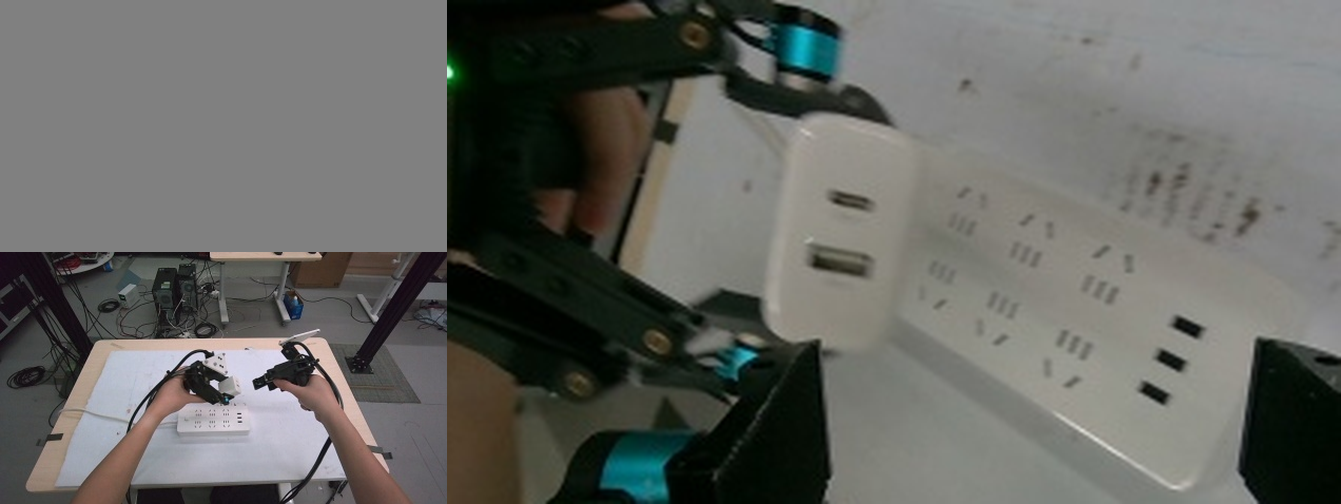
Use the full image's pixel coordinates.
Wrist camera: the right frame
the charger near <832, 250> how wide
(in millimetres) 27
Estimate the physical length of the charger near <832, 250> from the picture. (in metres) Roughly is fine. 0.05
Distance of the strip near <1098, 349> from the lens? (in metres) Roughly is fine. 0.27
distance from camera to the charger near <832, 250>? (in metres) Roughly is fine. 0.14
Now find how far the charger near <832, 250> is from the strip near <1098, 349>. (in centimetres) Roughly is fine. 16
